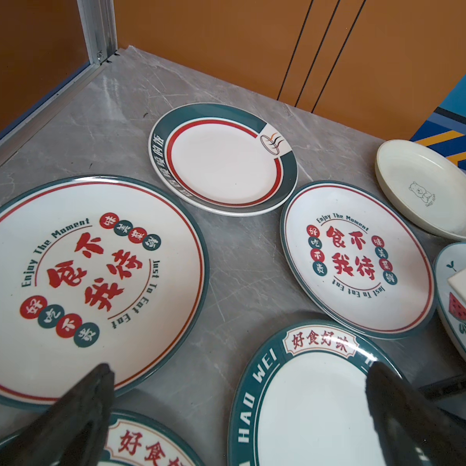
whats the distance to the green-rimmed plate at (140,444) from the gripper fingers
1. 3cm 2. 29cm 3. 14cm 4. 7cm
3. 14cm
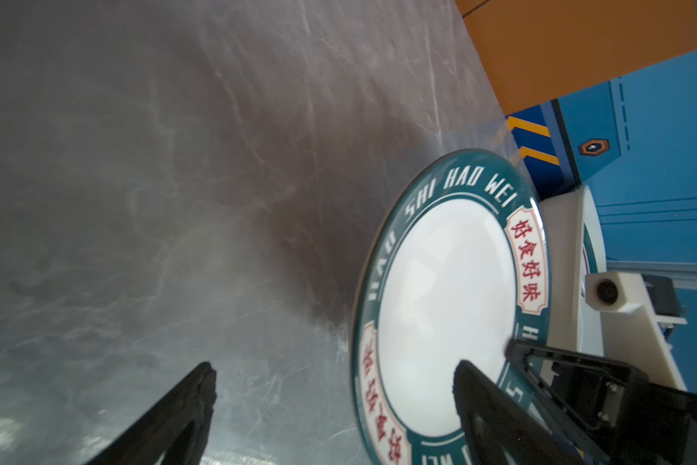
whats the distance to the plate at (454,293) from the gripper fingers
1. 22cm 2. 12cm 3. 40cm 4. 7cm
2. 12cm
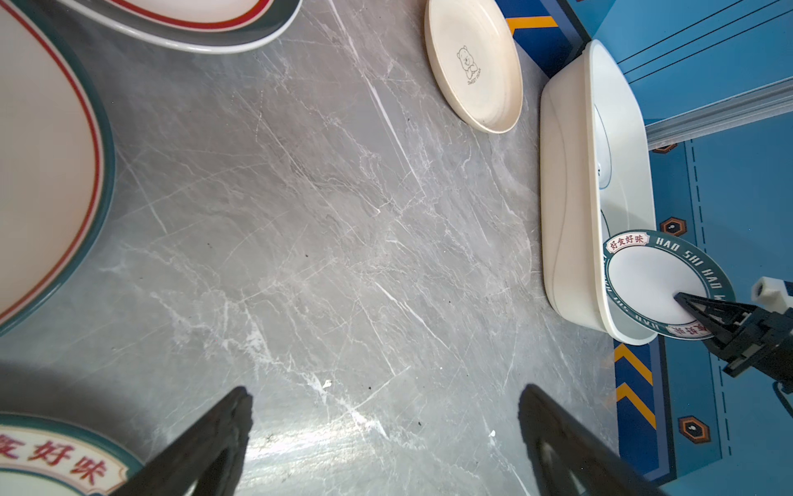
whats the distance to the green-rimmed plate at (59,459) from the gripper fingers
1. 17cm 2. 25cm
1. 17cm
